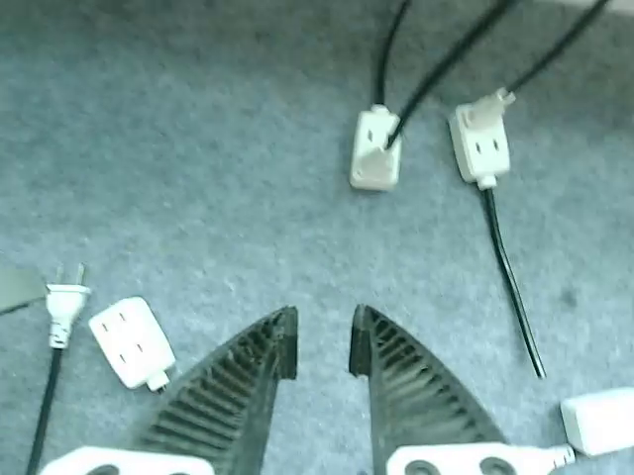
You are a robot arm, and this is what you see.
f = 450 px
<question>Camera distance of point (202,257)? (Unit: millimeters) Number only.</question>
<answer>290</answer>
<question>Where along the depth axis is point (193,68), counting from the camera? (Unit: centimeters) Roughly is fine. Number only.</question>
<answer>31</answer>
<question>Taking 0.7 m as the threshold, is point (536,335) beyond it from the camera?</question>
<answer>No.</answer>
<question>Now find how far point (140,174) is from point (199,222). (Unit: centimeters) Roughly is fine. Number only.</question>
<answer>5</answer>
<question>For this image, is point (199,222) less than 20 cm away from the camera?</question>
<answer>No.</answer>
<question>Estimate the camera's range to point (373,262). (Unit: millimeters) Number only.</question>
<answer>294</answer>
